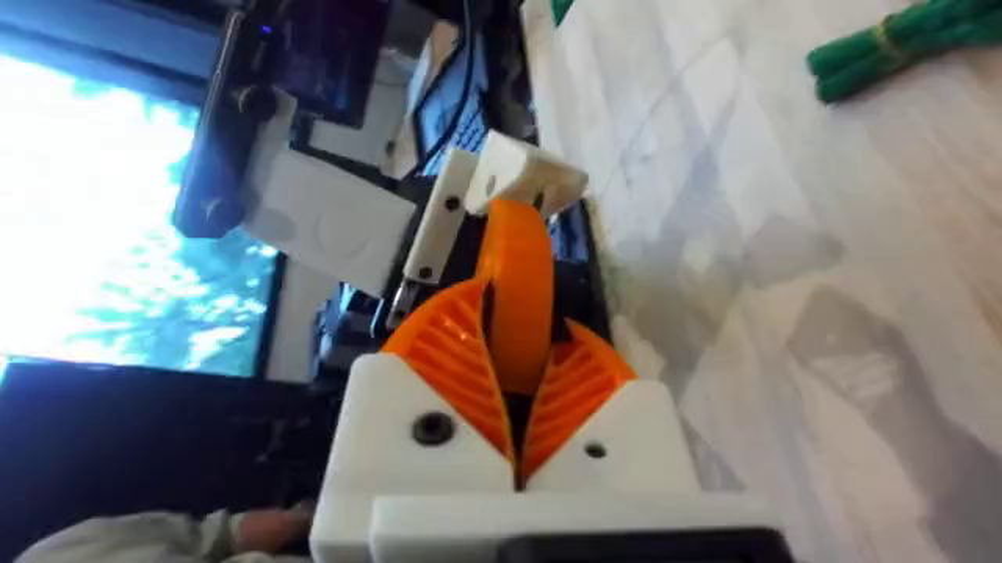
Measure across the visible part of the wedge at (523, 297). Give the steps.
Real size ~ 2.2 cm
Opposite edges: (484, 297), (553, 297)
Apparent size = 553 - 484 = 69 px
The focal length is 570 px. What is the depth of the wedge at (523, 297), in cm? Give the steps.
Distance = focal length * real size / apparent size = 570 * 2.2 / 69 = 18.2 cm
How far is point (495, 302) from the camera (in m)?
0.18
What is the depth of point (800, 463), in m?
0.28
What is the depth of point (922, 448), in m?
0.23
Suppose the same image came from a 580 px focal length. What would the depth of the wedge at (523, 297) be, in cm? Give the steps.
Distance = focal length * real size / apparent size = 580 * 2.2 / 69 = 18.5 cm
